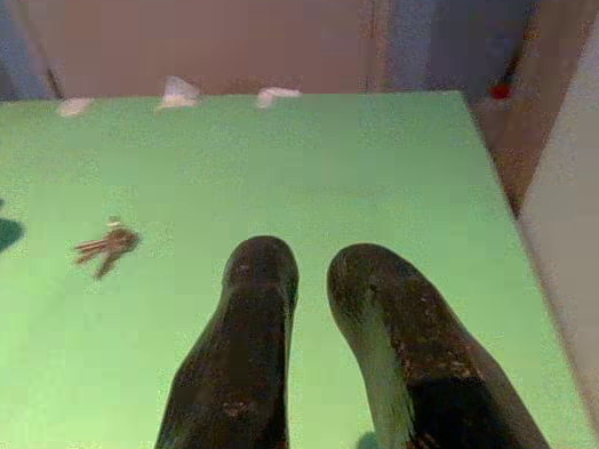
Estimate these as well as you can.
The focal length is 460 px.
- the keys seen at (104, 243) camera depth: 36.5 cm
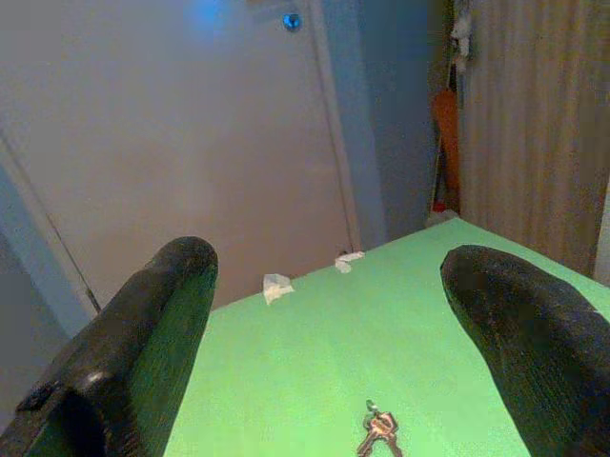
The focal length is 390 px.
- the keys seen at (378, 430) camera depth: 35.8 cm
